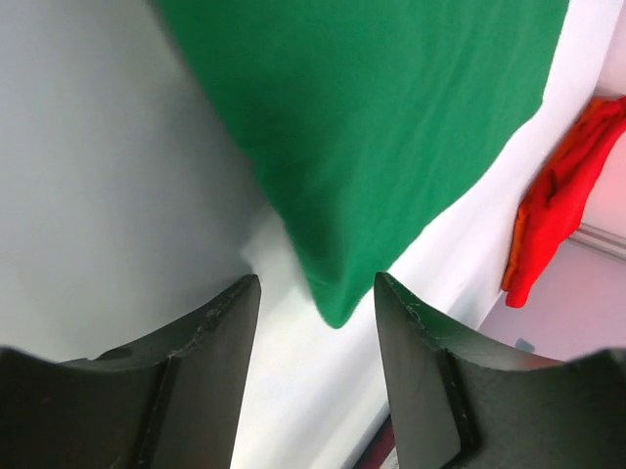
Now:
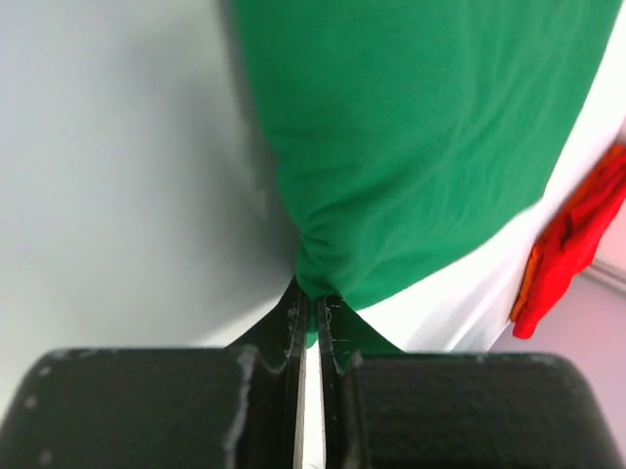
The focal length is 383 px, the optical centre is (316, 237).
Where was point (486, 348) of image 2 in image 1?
[481, 319]
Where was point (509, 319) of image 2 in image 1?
[500, 288]
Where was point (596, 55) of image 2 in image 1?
out of view
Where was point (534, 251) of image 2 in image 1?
[520, 212]
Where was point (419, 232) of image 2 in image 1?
[381, 152]
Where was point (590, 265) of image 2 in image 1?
[578, 229]
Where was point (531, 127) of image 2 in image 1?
[500, 44]
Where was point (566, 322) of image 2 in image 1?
[559, 288]
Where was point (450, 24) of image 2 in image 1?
out of view
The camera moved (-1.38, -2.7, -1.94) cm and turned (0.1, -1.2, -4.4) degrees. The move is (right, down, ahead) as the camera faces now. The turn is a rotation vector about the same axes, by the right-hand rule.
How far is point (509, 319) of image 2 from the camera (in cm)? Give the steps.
Match in image 1: (500, 288)
Lens distortion: small
Without the rotation = (500, 288) rotated by (-0.1, 1.2, 4.4) degrees = (505, 304)
Parallax in y = 304 - 319 = -15 px
Pixels from centre = 304 - 237 = 67 px
Depth = (focal length * move down - pixels from centre * move ahead) / parallax = (383 * (-2.7) - 67 * (-1.94)) / (-15) = (-1034.1 - (-129.98)) / (-15) = -904.12 / (-15) = 60.3 cm
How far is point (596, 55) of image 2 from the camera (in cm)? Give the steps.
Match in image 1: out of view, so can't triangulate
Estimated depth ~ 20.1 cm
